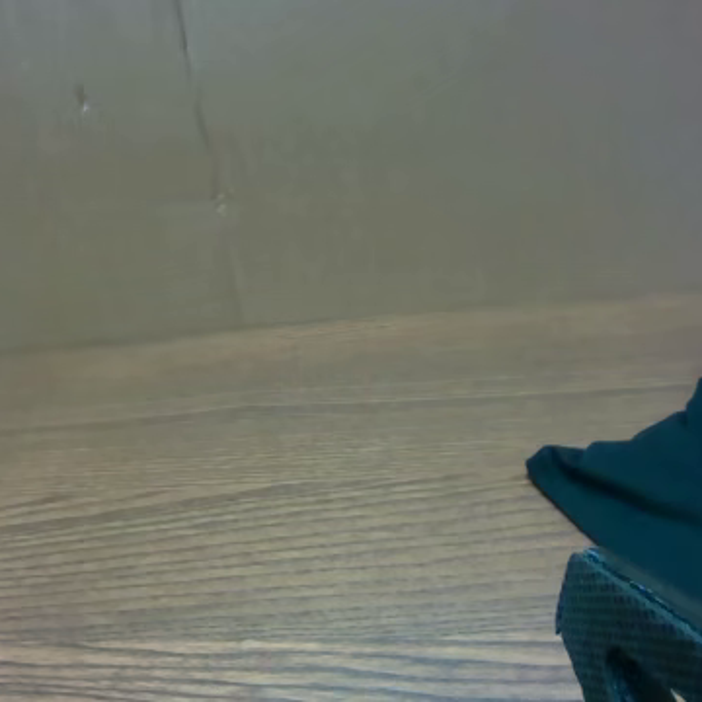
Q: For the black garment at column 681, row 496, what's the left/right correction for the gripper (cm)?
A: 22.5 cm to the right
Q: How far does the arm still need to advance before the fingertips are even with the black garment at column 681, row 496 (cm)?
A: approx. 20.7 cm
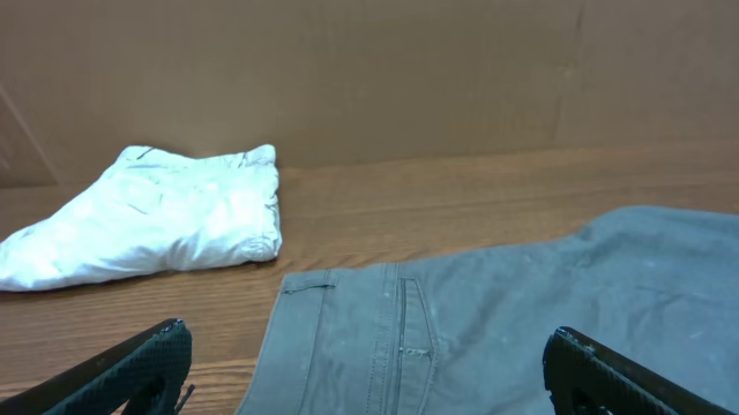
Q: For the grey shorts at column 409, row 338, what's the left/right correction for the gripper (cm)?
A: 3.2 cm to the right
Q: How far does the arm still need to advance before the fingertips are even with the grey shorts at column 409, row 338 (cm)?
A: approx. 15.8 cm
